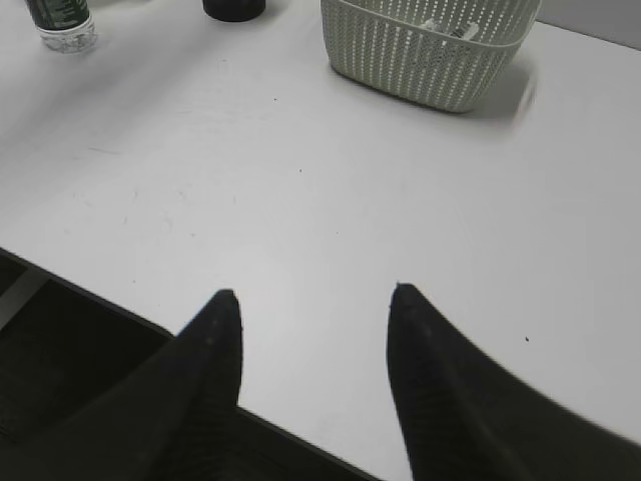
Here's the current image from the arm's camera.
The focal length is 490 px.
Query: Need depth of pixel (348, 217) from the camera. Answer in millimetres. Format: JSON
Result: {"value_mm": 430}
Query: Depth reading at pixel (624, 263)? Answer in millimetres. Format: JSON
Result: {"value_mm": 416}
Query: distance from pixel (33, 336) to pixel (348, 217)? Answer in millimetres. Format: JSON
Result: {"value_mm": 994}
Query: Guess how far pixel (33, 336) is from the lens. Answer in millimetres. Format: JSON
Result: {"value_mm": 1114}
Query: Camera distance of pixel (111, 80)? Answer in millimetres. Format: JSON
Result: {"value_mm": 524}
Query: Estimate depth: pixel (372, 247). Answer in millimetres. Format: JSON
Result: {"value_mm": 413}
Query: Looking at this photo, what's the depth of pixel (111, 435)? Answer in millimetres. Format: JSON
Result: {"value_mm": 64}
